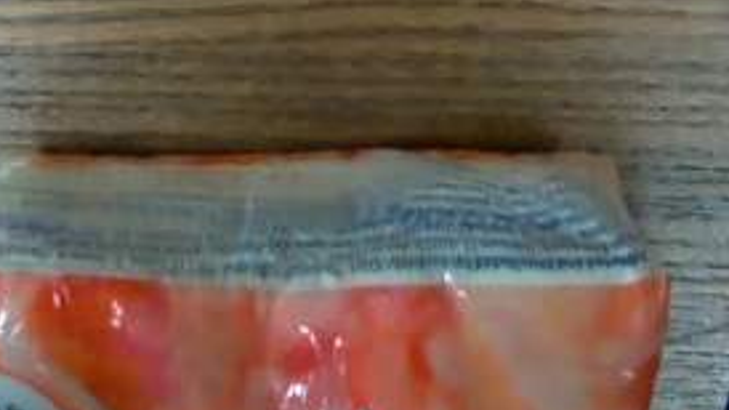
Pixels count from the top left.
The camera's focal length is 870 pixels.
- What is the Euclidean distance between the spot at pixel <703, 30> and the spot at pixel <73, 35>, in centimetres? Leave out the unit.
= 7.4
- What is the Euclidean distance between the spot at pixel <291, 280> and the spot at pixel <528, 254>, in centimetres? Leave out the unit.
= 2.2
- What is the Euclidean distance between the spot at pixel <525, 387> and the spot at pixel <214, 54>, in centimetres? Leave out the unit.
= 5.1
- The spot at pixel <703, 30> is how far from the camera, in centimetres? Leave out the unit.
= 10.1
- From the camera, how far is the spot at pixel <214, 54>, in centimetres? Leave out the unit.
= 10.1
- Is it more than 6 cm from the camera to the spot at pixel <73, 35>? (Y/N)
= Y
